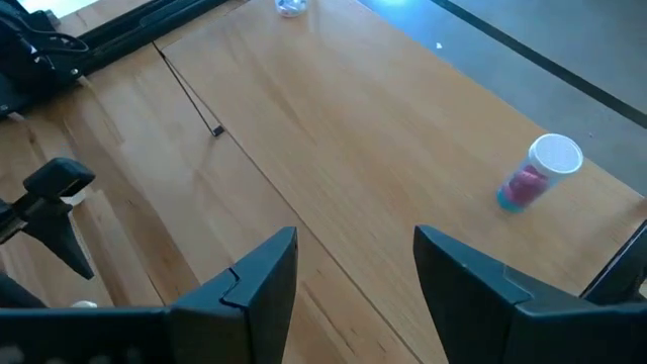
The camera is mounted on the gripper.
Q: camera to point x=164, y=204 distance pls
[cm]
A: 42.1 centimetres
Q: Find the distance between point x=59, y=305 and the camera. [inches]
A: 14.5 inches
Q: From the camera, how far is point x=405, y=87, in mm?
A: 303 millimetres
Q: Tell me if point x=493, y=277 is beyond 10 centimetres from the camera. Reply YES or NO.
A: NO
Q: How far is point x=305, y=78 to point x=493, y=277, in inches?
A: 10.9 inches
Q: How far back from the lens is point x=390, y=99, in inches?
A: 11.7 inches
